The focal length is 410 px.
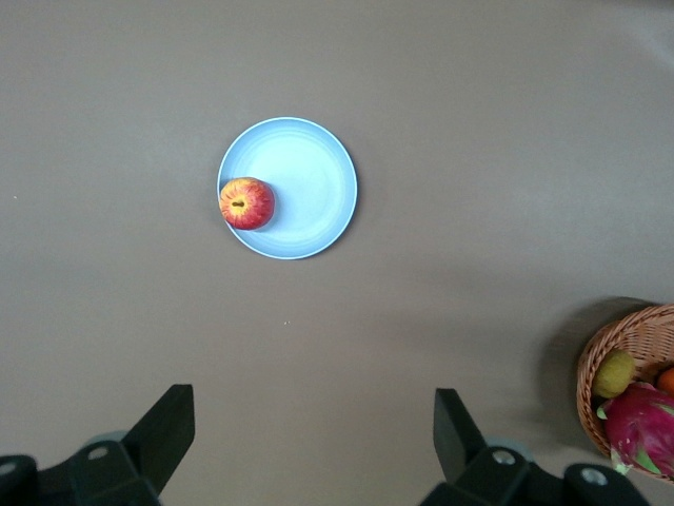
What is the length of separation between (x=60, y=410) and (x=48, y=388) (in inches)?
1.59

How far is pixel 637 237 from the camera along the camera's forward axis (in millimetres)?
588

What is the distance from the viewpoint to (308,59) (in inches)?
22.65

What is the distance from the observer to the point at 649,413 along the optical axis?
1.663 feet

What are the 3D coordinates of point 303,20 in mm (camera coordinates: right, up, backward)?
(-51, 333, -570)

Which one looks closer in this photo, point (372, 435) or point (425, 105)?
point (425, 105)

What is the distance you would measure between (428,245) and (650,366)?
1.228 feet

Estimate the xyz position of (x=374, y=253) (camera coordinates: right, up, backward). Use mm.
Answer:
(50, 6, -605)

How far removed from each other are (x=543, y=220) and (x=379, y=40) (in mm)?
348

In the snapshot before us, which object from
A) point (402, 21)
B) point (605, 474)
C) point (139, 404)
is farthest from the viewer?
point (139, 404)

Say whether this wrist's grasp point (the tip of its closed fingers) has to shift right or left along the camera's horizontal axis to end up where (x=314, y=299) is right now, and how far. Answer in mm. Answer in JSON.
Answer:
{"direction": "left", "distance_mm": 29}

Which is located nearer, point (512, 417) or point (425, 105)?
point (425, 105)

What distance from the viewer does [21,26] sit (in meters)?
0.585

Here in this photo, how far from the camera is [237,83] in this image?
58.3 centimetres

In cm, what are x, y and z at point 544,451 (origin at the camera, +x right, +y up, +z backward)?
(32.0, -30.3, -63.2)

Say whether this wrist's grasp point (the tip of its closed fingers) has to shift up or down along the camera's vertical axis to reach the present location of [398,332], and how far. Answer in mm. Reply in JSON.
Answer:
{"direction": "down", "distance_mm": 51}

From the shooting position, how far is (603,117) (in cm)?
57.1

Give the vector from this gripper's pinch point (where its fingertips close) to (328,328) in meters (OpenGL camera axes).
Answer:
(-0.008, -0.045, -0.457)

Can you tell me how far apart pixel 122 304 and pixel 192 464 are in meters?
0.282

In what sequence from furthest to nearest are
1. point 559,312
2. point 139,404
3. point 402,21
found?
point 139,404
point 559,312
point 402,21

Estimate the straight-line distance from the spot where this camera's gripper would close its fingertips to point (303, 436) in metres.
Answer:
0.530

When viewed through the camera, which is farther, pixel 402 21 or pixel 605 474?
pixel 402 21

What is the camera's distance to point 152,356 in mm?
637

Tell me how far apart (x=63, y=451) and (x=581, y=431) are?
2.716 feet

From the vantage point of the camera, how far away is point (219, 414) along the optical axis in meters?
0.644

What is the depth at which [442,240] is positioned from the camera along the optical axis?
1.966 feet

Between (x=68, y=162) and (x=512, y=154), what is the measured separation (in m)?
0.652
